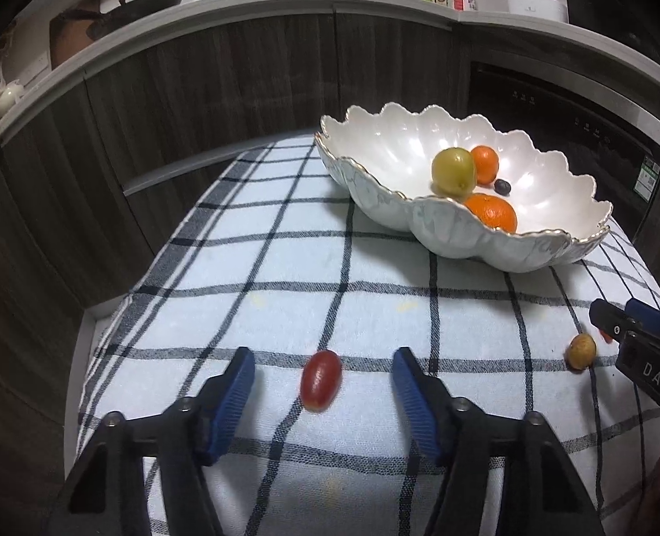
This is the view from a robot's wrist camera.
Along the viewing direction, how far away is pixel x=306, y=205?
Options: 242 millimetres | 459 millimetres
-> 242 millimetres
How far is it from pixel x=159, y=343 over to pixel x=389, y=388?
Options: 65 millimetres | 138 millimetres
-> 138 millimetres
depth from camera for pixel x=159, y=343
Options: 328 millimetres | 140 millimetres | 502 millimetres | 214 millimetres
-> 140 millimetres
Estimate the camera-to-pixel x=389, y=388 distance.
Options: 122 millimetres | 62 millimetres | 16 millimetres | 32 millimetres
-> 122 millimetres
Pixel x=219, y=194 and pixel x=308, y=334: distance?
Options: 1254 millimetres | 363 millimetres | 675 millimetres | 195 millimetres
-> 195 millimetres
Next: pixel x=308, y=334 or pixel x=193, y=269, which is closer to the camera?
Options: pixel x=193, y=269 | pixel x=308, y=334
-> pixel x=308, y=334
